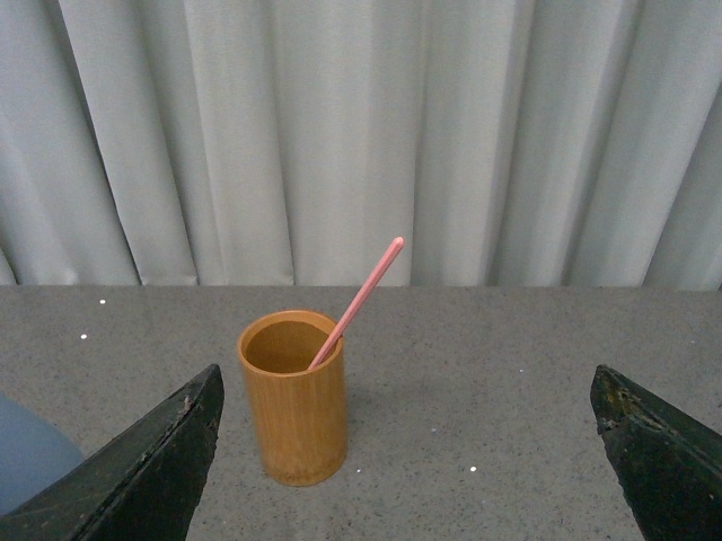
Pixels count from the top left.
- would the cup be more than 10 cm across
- no
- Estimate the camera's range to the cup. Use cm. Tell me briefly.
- The distance between the lens and the cup is 32.7 cm.
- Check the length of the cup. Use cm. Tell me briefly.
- The real-world length of the cup comes to approximately 14.7 cm.
